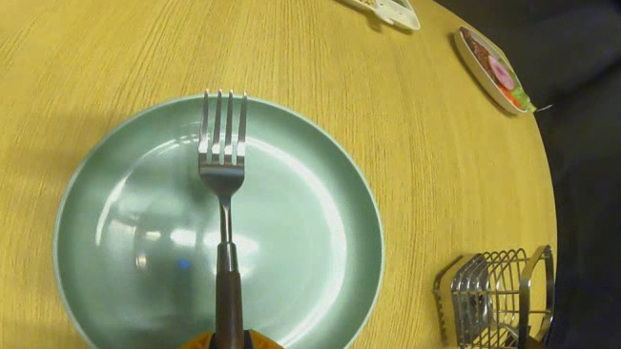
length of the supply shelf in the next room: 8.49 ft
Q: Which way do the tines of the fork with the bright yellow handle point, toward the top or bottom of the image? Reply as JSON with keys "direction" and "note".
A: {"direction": "top", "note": "the fork's handle is dark brown, not bright yellow"}
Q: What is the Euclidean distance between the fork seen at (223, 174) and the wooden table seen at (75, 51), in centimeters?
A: Approximately 18 cm.
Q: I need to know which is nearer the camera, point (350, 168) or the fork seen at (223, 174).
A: The fork seen at (223, 174).
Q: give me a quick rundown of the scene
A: A fork is held over a big empty plate on a light wood-grain table. There's a metal wire rack at the lower right and a couple of dishes with food near the top edge. The area past the table on the right is dark.
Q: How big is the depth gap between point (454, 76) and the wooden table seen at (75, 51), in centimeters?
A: Approximately 24 cm.
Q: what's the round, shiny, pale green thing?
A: a plate
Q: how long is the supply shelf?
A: 8.49 ft
